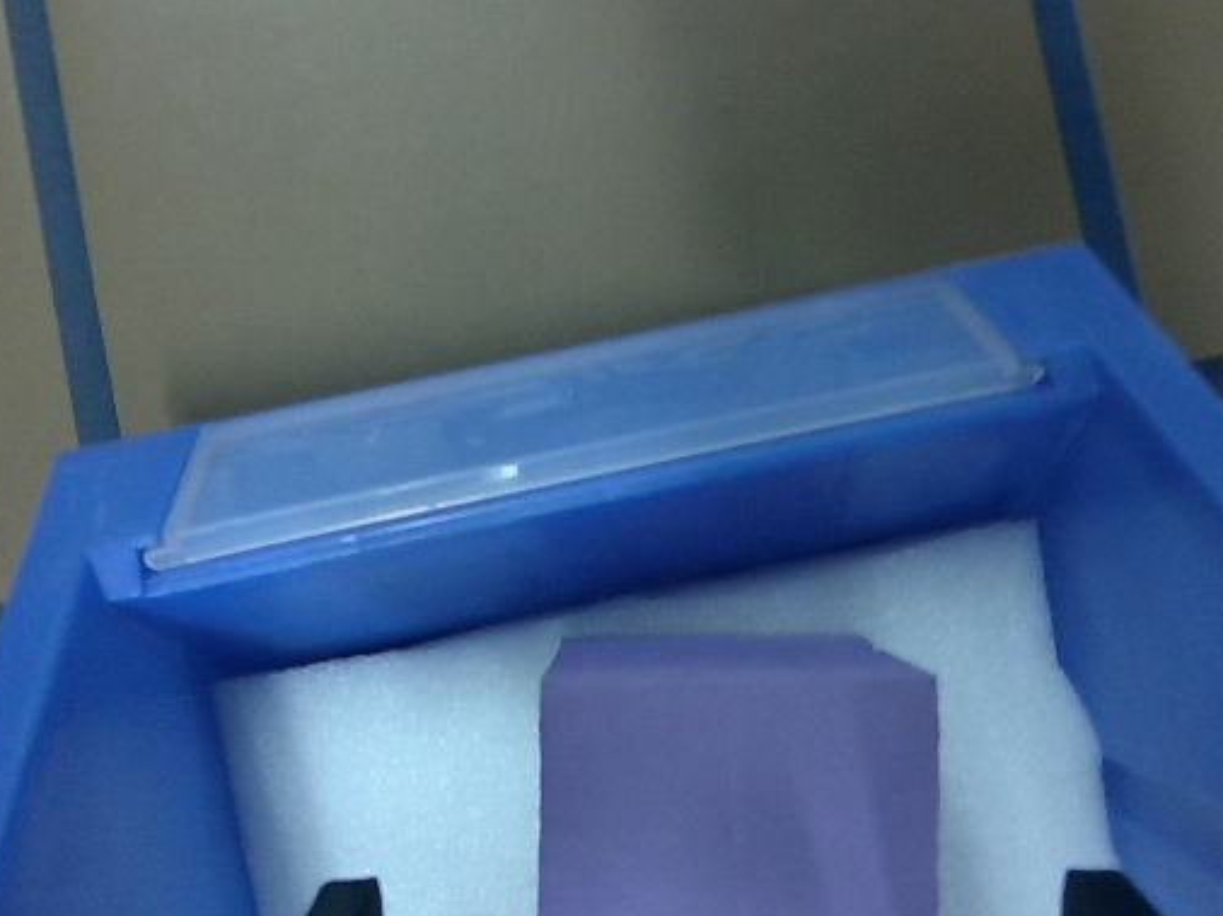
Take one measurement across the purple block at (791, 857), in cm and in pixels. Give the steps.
Real span ≈ 5.7 cm
Endpoints: (542, 857), (936, 857)
Span in pixels = 936 - 542 = 394 px
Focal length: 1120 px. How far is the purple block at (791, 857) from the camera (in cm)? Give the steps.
Depth = focal length · real span / span in pixels = 1120 · 5.7 / 394 = 16.2 cm
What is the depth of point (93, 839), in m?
0.176
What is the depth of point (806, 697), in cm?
16.4
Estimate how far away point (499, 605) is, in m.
0.223
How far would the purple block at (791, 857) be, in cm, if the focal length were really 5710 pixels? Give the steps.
Depth = focal length · real span / span in pixels = 5710 · 5.7 / 394 = 82.6 cm
